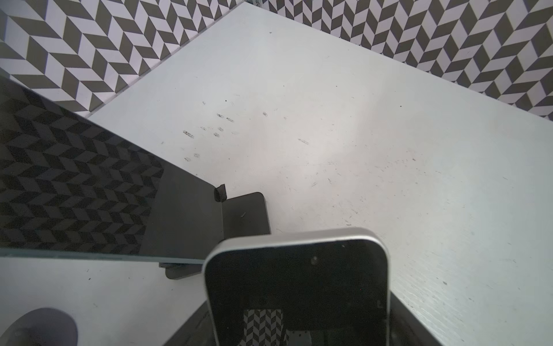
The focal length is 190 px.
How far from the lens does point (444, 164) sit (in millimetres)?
252

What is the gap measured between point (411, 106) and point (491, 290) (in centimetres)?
23.5

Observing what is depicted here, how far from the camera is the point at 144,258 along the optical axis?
0.396ft

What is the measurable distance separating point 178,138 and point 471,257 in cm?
39.4

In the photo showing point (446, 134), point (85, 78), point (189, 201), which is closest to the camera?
point (189, 201)

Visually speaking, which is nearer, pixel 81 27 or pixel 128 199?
pixel 128 199

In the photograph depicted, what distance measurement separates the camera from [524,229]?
0.711 feet

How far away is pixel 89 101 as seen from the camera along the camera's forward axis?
1.051 ft

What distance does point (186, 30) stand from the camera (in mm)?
382

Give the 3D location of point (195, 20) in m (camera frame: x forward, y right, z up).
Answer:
(0.386, -0.203, 0.312)

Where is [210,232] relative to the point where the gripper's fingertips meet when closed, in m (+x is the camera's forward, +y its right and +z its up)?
(0.085, -0.080, 0.012)

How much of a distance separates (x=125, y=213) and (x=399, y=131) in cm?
30.8

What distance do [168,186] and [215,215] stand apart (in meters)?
0.05

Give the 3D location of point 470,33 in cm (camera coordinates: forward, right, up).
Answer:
(31.2, 27.7, 23.5)

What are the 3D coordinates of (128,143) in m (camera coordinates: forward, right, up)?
(0.134, -0.117, 0.029)

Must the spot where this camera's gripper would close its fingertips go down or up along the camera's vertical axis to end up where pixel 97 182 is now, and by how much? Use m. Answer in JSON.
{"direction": "up", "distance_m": 0.054}

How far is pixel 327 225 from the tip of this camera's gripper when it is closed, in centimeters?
13.7

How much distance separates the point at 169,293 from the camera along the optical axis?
0.668 ft

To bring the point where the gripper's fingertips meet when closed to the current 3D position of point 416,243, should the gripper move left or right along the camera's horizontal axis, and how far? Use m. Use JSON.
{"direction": "right", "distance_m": 0.132}

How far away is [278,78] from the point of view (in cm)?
33.0

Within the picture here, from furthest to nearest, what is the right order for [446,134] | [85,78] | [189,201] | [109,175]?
[85,78] → [446,134] → [189,201] → [109,175]

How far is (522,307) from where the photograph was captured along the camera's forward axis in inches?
7.38

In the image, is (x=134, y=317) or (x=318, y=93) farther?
(x=318, y=93)

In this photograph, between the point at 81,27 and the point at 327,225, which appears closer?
the point at 327,225

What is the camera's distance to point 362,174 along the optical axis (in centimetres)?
25.1

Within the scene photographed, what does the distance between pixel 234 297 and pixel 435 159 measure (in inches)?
11.15

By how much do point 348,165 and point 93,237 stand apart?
24.0cm
